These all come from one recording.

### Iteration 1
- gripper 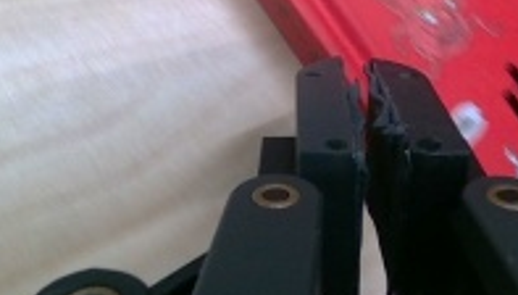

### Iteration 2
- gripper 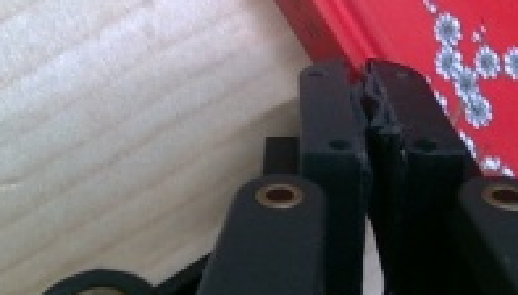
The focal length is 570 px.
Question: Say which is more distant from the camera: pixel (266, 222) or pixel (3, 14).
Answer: pixel (3, 14)

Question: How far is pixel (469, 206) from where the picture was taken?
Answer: 6.8 centimeters

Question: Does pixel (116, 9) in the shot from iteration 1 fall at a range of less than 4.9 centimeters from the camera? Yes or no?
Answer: no

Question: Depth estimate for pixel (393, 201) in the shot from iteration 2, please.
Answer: 7.6 centimeters

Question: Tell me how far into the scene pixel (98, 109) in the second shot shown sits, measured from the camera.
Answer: 9.6 centimeters

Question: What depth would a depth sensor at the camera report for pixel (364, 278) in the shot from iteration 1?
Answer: 12.0 centimeters

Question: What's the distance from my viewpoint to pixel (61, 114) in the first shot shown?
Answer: 10.2 centimeters

